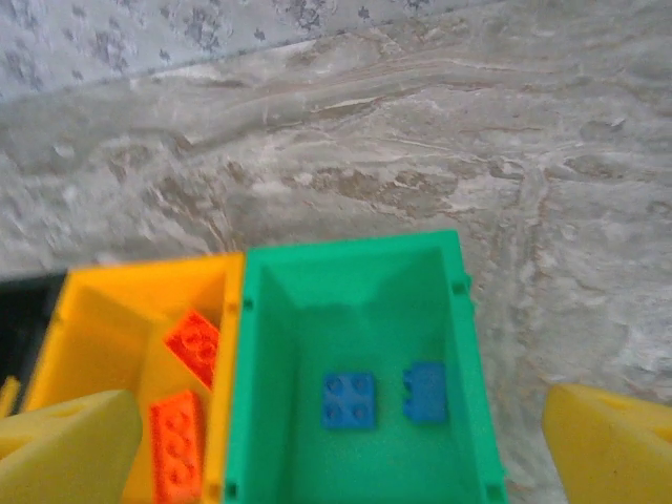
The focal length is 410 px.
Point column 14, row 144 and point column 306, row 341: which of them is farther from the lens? point column 14, row 144
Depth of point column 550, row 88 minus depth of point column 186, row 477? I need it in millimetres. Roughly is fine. 104 millimetres
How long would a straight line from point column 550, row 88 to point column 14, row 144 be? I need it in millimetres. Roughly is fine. 573 millimetres
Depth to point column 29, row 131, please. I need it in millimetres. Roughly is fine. 477 millimetres
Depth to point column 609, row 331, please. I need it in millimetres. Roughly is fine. 253 millimetres
